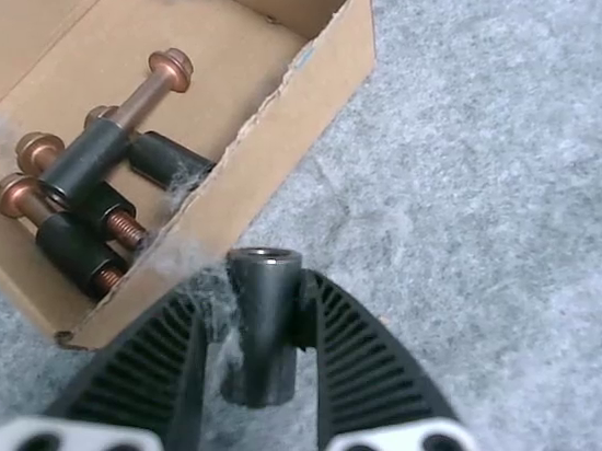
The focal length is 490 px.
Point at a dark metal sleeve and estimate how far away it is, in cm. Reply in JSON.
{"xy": [161, 160], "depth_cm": 19.4}
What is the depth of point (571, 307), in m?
0.156
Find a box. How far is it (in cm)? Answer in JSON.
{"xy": [49, 39], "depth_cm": 25.4}
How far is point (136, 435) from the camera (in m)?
0.075
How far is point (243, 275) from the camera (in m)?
0.115
